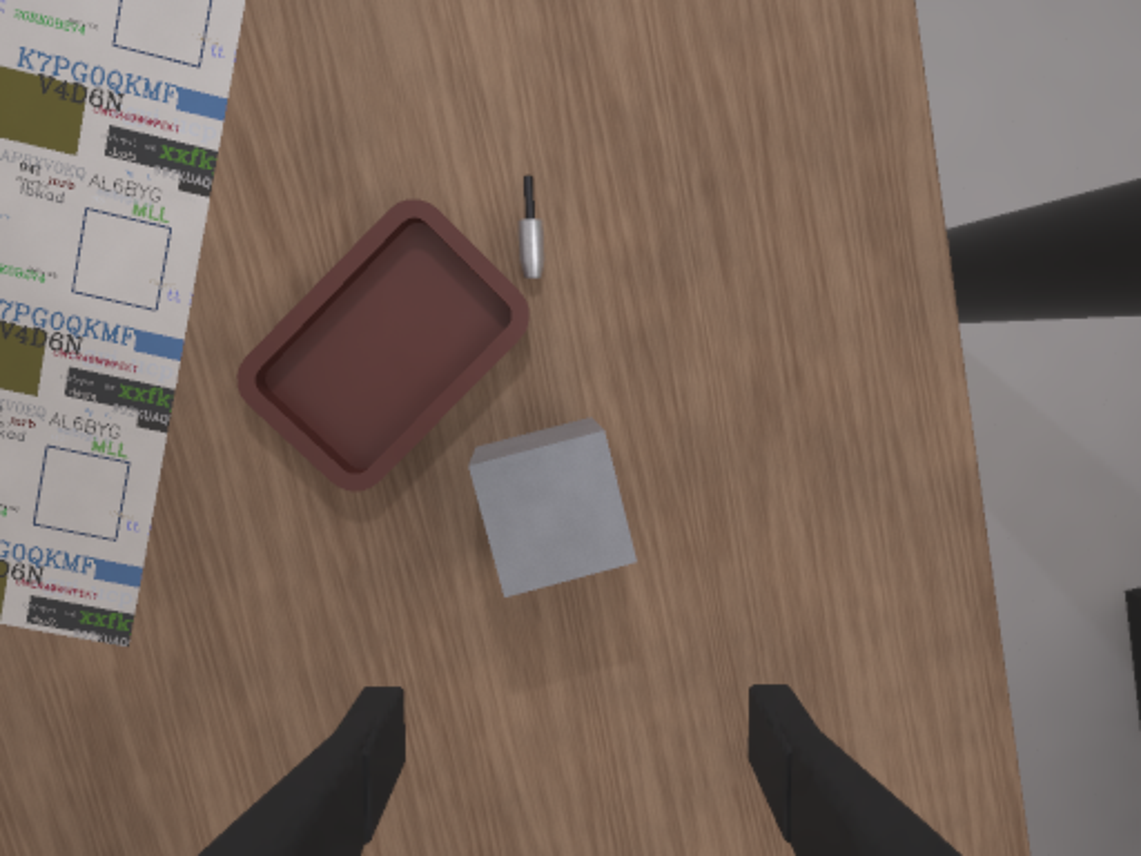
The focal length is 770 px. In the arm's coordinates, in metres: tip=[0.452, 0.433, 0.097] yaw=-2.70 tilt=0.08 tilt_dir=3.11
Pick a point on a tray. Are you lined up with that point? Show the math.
Tray: pixel (384, 346)
Spot straight below the gripper: (551, 564)
Error right in the image ≈ -0.065 m
Error up in the image ≈ 0.080 m
Image right, in the arm's axes = (cos(yaw), sin(yaw)) = (cos(-2.70), sin(-2.70)) = (-0.904, -0.427)
Image up, in the arm's axes = (-sin(yaw), cos(yaw)) = (0.427, -0.904)
Move = error right × image right + error up × image up = -0.065 × (-0.904, -0.427) + 0.080 × (0.427, -0.904) = (0.093, -0.045) m
Target = tip + move = (0.452, 0.433) + (0.093, -0.045) = (0.545, 0.388) m
Length of the move = √(0.093² + (-0.045)²) = 0.103 m
Lined up (within 0.02 m)? 0.103 ≥ 0.02, so no
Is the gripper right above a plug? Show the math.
Plug: pixel (531, 235)
Spot straight below the gripper: (551, 564)
Error right in the image ≈ -0.005 m
Error up in the image ≈ 0.124 m
Image right, in the arm's axes = (cos(yaw), sin(yaw)) = (cos(-2.70), sin(-2.70)) = (-0.904, -0.427)
Image up, in the arm's axes = (-sin(yaw), cos(yaw)) = (0.427, -0.904)
Move = error right × image right + error up × image up = -0.005 × (-0.904, -0.427) + 0.124 × (0.427, -0.904) = (0.057, -0.110) m
Target = tip + move = (0.452, 0.433) + (0.057, -0.110) = (0.509, 0.323) m
Length of the move = √(0.057² + (-0.110)²) = 0.124 m
Lined up (within 0.02 m)? 0.124 ≥ 0.02, so no
